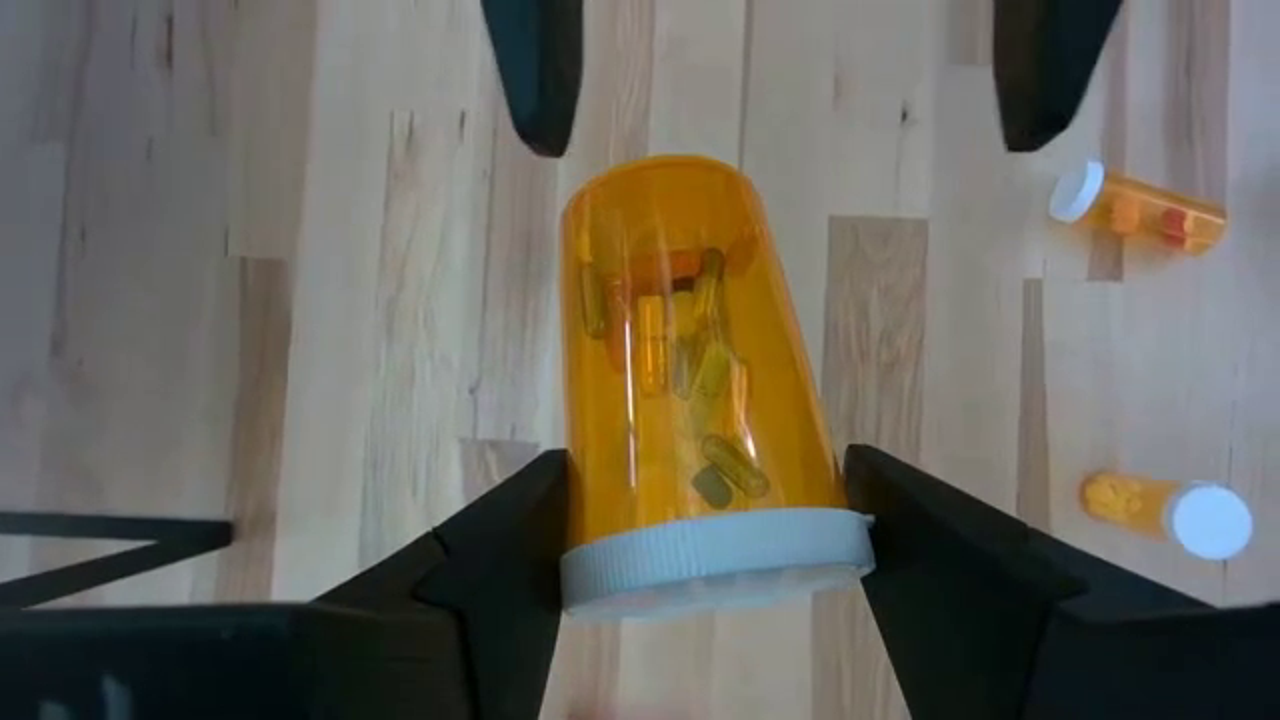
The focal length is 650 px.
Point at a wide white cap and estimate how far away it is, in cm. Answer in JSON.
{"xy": [1211, 519], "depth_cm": 23.0}
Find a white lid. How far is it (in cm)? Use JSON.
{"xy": [741, 559], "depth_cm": 7.5}
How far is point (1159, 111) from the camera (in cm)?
29.7
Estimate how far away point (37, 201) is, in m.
0.340
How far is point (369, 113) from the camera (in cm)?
32.8
